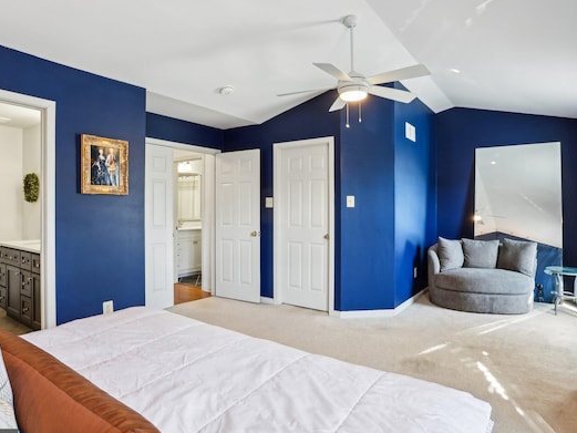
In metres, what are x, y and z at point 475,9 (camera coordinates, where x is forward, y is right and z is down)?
(2.47, 1.29, -1.42)

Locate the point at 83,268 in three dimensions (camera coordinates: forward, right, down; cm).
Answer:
(324, -181, 46)

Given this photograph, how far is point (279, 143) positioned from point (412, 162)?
1.76 meters

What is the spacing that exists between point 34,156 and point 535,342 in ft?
21.0

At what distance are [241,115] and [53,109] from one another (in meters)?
2.09

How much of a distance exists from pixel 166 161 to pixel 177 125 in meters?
0.49

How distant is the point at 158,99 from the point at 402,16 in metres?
2.55

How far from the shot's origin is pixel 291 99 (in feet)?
14.4

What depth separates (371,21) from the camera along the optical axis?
2887mm

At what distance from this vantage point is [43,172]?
3031 millimetres

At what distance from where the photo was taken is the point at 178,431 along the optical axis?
3.48ft

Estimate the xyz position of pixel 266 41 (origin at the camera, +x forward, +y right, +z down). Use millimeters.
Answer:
(3129, -189, -1507)

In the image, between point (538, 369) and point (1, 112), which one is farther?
point (1, 112)

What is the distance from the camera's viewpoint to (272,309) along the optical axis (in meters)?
4.54

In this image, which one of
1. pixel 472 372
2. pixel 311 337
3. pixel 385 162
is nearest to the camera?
pixel 472 372

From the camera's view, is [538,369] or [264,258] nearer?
[538,369]

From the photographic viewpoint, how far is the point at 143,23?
2.72m

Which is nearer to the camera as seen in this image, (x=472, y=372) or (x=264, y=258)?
(x=472, y=372)

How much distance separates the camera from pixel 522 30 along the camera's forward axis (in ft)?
8.45

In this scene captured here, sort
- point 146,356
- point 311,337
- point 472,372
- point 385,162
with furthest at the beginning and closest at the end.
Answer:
1. point 385,162
2. point 311,337
3. point 472,372
4. point 146,356

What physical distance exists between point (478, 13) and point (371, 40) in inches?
36.1

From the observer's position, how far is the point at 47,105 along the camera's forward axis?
9.84 ft

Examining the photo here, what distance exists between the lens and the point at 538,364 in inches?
112
